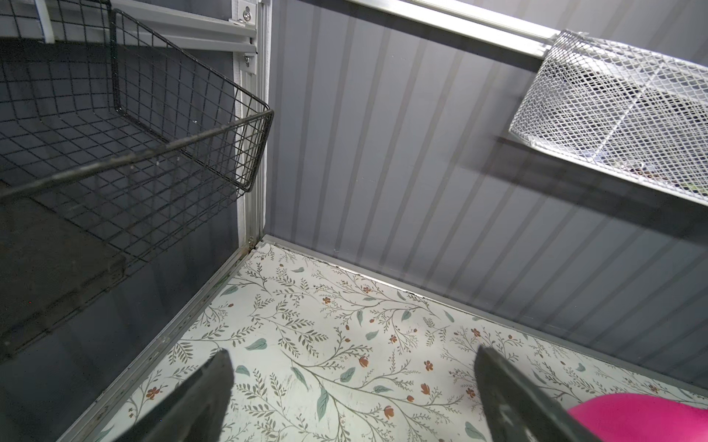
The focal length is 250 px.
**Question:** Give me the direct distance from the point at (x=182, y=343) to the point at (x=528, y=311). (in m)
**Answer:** 0.686 m

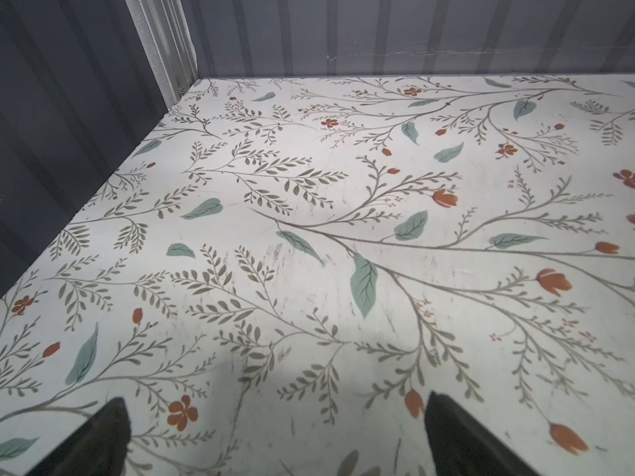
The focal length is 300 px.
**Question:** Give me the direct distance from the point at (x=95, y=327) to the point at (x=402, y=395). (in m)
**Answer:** 0.173 m

